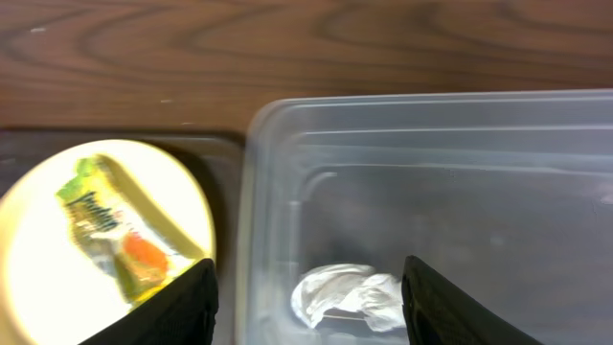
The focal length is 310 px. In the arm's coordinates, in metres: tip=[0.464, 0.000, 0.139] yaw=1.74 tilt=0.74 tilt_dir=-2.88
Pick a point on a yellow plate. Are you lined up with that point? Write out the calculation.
Yellow plate: pixel (62, 302)
Where the gripper would land, going straight down: (320, 277)
Error right in the image ≈ -0.198 m
Error up in the image ≈ -0.020 m
Image right, in the arm's axes = (cos(yaw), sin(yaw)) = (cos(1.74), sin(1.74)) = (-0.168, 0.986)
Image up, in the arm's axes = (-sin(yaw), cos(yaw)) = (-0.986, -0.168)
Move = error right × image right + error up × image up = -0.198 × (-0.168, 0.986) + (-0.020) × (-0.986, -0.168) = (0.053, -0.192) m
Goal = tip + move = (0.464, 0.000) + (0.053, -0.192) = (0.517, -0.192) m
Length of the move = √(0.053² + (-0.192)²) = 0.199 m
Lined up (within 0.02 m)? 0.199 ≥ 0.02, so no
